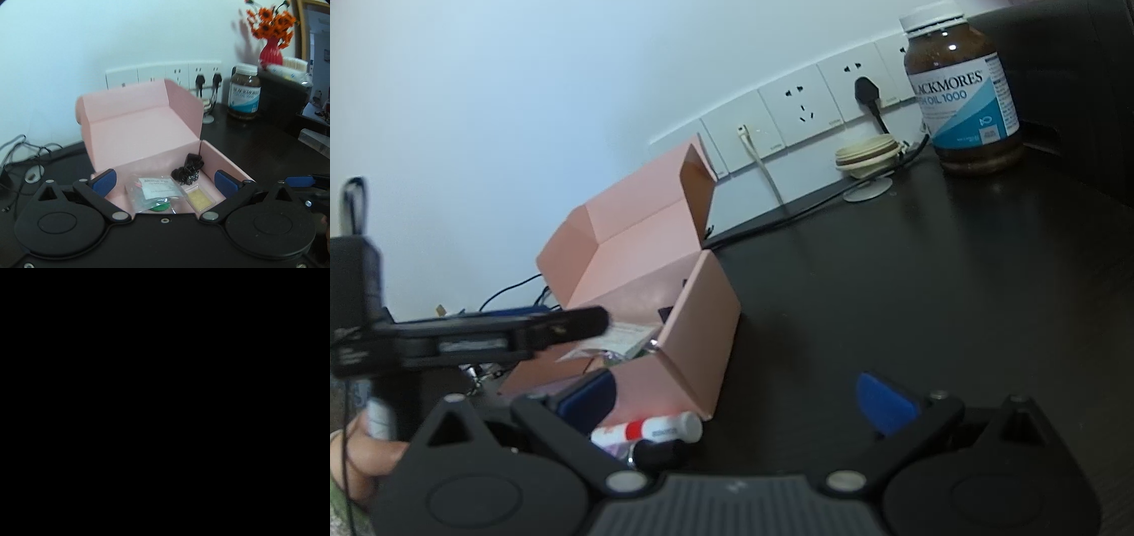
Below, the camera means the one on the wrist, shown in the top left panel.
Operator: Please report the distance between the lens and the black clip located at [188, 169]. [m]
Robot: 0.232 m
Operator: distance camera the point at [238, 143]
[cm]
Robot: 33.1 cm
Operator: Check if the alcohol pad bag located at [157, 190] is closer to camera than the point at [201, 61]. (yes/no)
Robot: yes
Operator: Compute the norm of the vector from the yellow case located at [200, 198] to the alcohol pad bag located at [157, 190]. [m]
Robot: 0.067 m
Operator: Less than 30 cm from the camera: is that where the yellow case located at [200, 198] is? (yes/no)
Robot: yes
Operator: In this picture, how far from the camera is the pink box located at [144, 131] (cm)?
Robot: 25.2 cm
